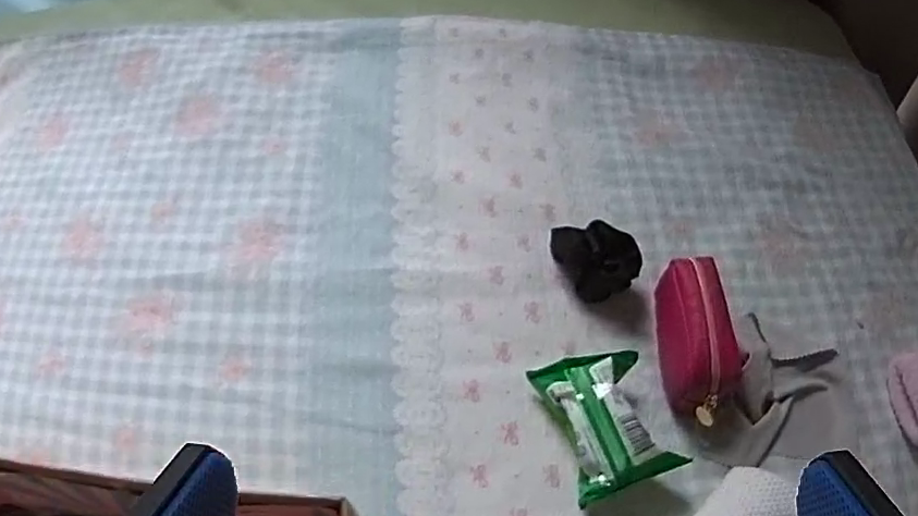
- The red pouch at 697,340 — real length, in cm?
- 11 centimeters
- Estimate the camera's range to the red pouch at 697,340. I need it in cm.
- 42 centimeters
